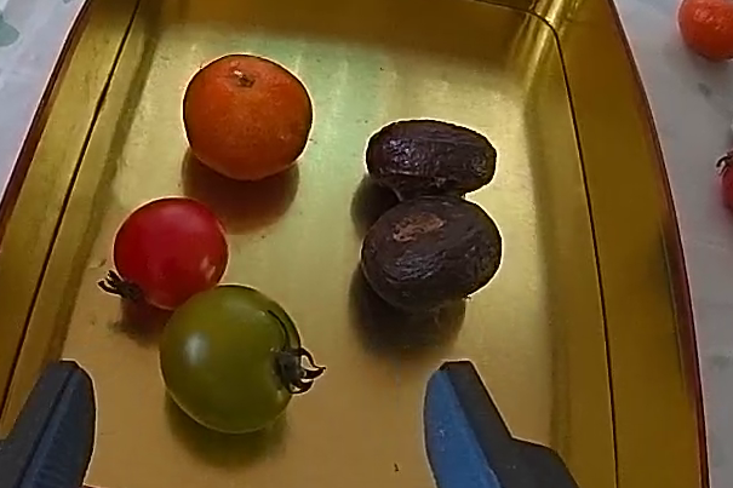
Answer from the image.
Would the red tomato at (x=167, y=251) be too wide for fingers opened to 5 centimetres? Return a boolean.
false
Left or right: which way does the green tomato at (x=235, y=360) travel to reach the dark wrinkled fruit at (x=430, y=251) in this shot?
right
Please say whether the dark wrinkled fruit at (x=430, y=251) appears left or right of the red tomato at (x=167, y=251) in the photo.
right
